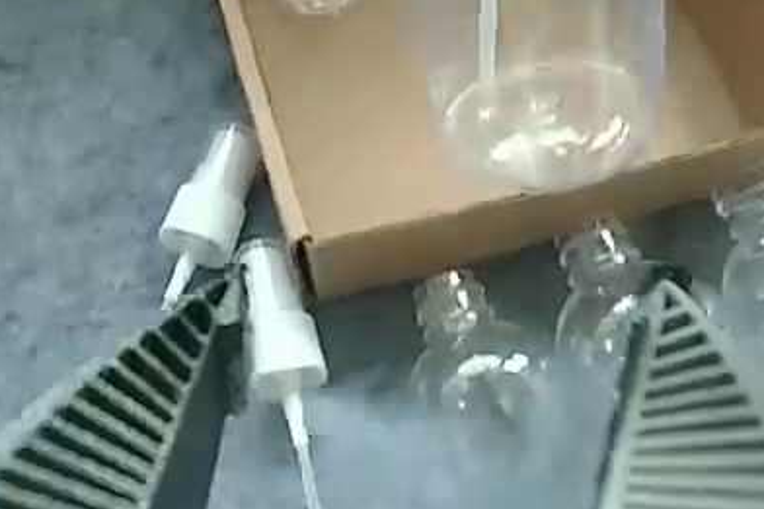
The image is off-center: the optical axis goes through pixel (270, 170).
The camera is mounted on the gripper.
[request] Express the location of the bottle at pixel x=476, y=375 relative to the camera as a 3D vector in millimetres, with the axes being x right, y down, z forward.
[reply] (52, 52, 222)
